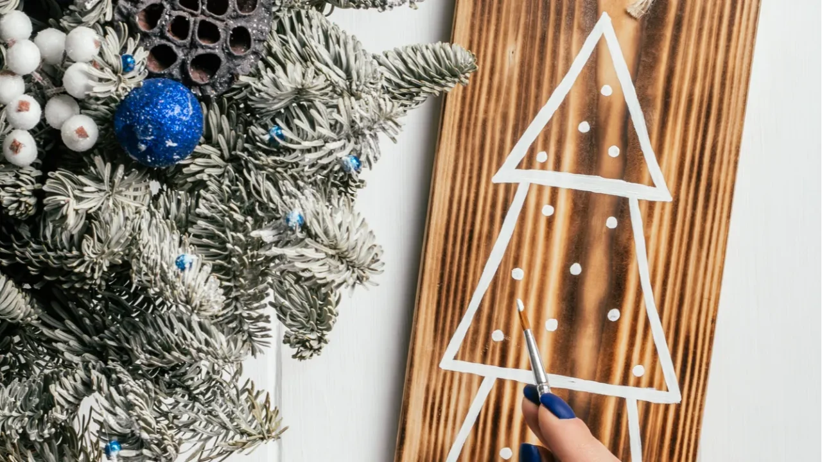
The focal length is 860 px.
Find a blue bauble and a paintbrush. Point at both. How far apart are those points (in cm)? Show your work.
Blue bauble: at (158, 122), depth ~ 25.3 cm
Paintbrush: at (533, 351), depth ~ 35.9 cm
Offset across the image ~ 15.1 cm
Depth offset = 35.9 - 25.3 = 10.6 cm
Total distance = sqrt(offset across the image**2 + depth offset**2) = sqrt(15.1**2 + 10.6**2) = 18.4 cm
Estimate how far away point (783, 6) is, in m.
0.406
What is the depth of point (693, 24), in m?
0.393
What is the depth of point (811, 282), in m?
0.418
